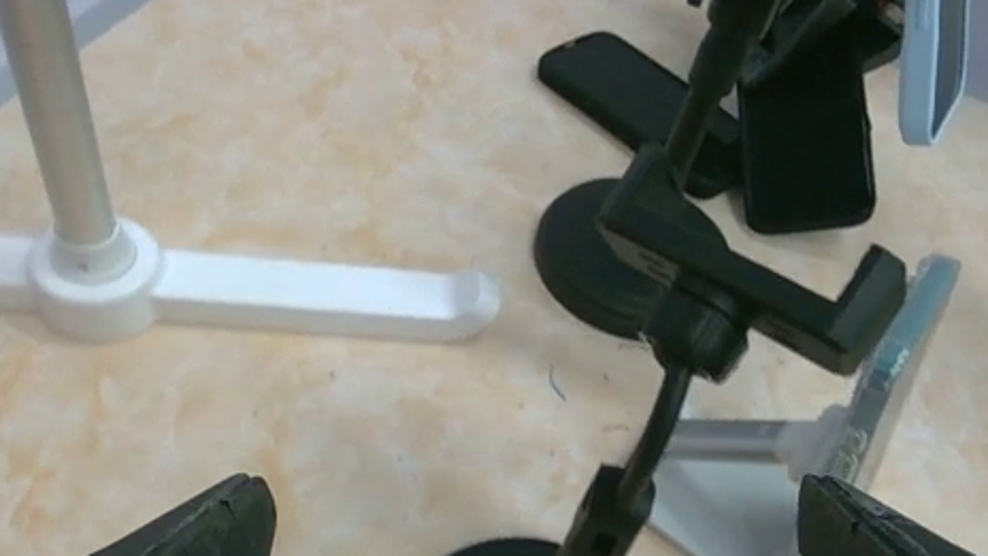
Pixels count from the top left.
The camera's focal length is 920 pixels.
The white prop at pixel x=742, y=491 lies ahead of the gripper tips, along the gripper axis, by 0.158 m.
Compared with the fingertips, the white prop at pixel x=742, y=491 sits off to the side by 0.099 m to the right.
